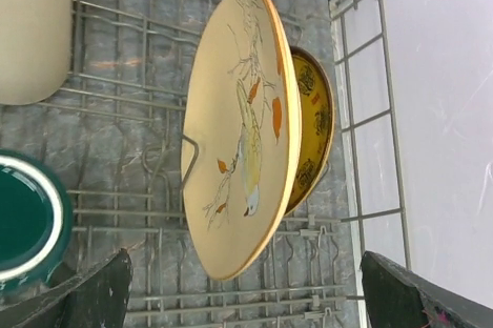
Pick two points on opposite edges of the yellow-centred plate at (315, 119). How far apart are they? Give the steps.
True span ≈ 10.4 cm
Opposite edges: (308, 194), (313, 57)
Apparent span = √((313 − 308)² + (194 − 57)²) = 137 px
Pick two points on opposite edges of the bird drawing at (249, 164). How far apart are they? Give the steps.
True span ≈ 8.7 cm
Opposite edges: (248, 93), (250, 215)
Apparent span = √((250 − 248)² + (215 − 93)²) = 122 px
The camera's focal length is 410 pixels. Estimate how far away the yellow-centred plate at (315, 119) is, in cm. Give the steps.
Depth = focal length × true span / apparent span = 410 × 10.4 / 137 = 31.1 cm
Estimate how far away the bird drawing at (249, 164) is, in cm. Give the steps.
Depth = focal length × true span / apparent span = 410 × 8.7 / 122 = 29.2 cm
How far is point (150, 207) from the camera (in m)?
0.362
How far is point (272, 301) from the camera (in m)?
0.406
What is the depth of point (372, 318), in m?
0.137
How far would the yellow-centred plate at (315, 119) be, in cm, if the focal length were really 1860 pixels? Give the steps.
Depth = focal length × true span / apparent span = 1860 × 10.4 / 137 = 141.2 cm
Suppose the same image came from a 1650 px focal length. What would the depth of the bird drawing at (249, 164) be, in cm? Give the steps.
Depth = focal length × true span / apparent span = 1650 × 8.7 / 122 = 117.7 cm
